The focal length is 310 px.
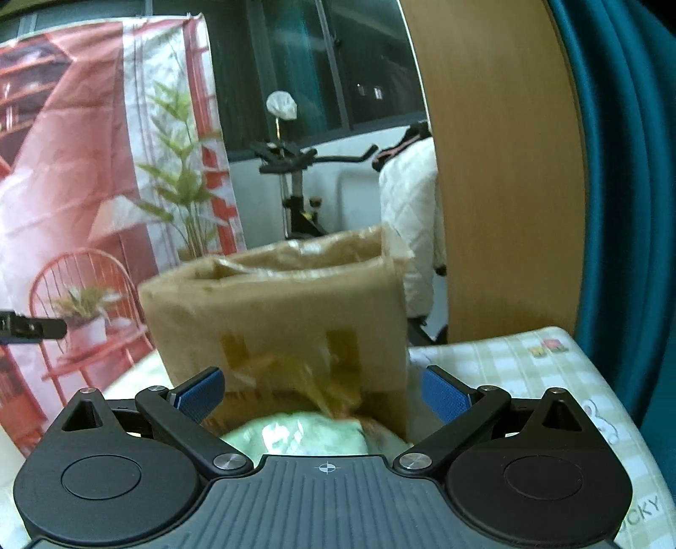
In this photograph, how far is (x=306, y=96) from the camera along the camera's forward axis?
5.298ft

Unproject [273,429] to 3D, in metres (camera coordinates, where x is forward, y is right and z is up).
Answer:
(0.239, -0.041, -0.109)

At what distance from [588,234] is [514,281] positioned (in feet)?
0.64

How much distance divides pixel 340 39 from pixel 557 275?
62.83 inches

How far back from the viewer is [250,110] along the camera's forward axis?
1.67m

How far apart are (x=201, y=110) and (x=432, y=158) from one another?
907mm

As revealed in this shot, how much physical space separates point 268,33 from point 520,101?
191.2cm

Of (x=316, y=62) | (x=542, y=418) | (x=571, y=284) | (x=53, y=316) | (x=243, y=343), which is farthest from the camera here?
(x=316, y=62)

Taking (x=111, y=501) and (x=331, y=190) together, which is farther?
(x=331, y=190)

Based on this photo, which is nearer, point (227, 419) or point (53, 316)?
point (227, 419)

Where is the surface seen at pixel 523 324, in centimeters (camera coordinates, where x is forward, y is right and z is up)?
(58.8, 43.4, -6.4)

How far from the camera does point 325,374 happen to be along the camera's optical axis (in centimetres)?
31.1

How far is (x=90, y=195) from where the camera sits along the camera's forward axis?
803 millimetres

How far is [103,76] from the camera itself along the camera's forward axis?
0.70m

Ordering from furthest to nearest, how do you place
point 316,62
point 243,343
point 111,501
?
point 316,62 > point 243,343 > point 111,501

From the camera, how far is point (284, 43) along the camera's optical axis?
1519mm

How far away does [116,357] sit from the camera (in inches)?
37.21

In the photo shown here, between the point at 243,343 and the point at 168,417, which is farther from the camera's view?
the point at 243,343

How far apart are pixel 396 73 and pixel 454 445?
159.8 cm

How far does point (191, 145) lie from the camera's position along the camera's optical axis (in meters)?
1.04

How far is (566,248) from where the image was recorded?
466mm

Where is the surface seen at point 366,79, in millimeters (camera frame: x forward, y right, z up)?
(1312, 217, 1093)

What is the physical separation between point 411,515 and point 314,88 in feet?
6.42
